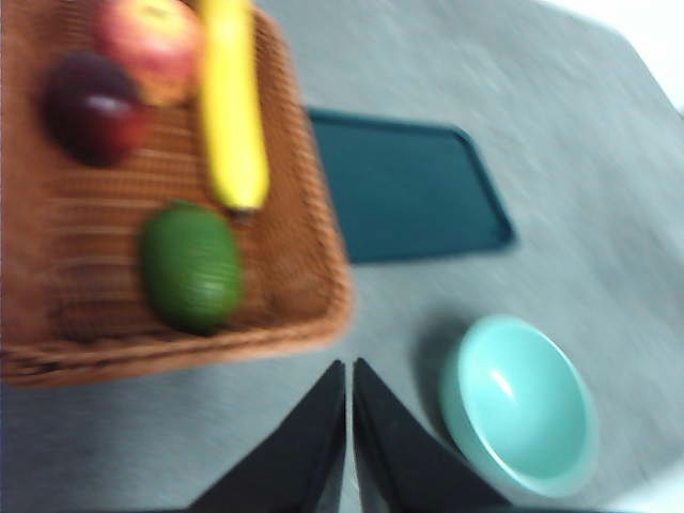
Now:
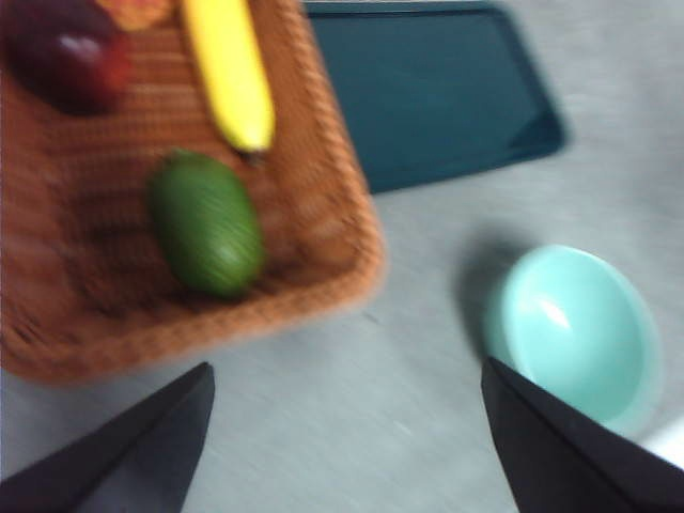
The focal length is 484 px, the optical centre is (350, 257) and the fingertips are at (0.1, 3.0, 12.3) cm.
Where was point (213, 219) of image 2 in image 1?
[201, 256]
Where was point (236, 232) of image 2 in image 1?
[220, 270]
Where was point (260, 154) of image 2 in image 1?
[249, 213]
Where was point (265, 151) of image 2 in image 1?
[255, 210]
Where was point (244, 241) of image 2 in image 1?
[225, 279]
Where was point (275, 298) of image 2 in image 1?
[247, 334]
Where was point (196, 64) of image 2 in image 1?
[202, 139]
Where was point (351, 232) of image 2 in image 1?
[324, 284]
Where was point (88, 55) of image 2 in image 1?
[111, 112]
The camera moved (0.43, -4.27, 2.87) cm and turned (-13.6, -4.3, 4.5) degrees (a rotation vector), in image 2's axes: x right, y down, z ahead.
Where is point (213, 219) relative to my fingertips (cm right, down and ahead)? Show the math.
In image 1: (201, 256)
Lens distortion: small
Corrected for the turn = (201, 256) rotated by (13.6, 4.3, -4.5) degrees = (233, 151)
Shift in y = 151 − 219 = -68 px
Pixels from centre = 151 − 257 = -106 px
Depth = (focal length × move down − pixels from centre × move ahead) ÷ shift = (484 × (-4.27) − (-106) × 2.87) ÷ (-68) = (-2066.68 − (-304.22)) ÷ (-68) = -1762.46 ÷ (-68) = 25.9 cm
Right of the camera = (x − centre x) × depth ÷ focal length = (213 − 350) × 25.9 ÷ 484 = -7.3 cm
Down from the camera = (y − centre y) × depth ÷ focal length = (219 − 257) × 25.9 ÷ 484 = -2.0 cm
From the fingertips = (right, down, depth) − fingertips = (-7.3, -2.0, 25.9) − (0.1, 3.0, 12.3) = (-7.4, -5.0, 13.6) cm
Between the fingers? no
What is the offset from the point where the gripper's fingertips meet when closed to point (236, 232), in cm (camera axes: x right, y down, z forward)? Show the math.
In image 1: (220, 270)
Lens distortion: small
Corrected for the turn = (220, 270) rotated by (13.6, 4.3, -4.5) degrees = (253, 163)
Shift in y = 163 − 232 = -69 px
Pixels from centre = 163 − 257 = -94 px
Depth = (focal length × move down − pixels from centre × move ahead) ÷ shift = (484 × (-4.27) − (-94) × 2.87) ÷ (-69) = (-2066.68 − (-269.78)) ÷ (-69) = -1796.9 ÷ (-69) = 26.0 cm
Right of the camera = (x − centre x) × depth ÷ focal length = (236 − 350) × 26.0 ÷ 484 = -6.1 cm
Down from the camera = (y − centre y) × depth ÷ focal length = (232 − 257) × 26.0 ÷ 484 = -1.3 cm
From the fingertips = (right, down, depth) − fingertips = (-6.1, -1.3, 26.0) − (0.1, 3.0, 12.3) = (-6.2, -4.3, 13.7) cm
Between the fingers? no
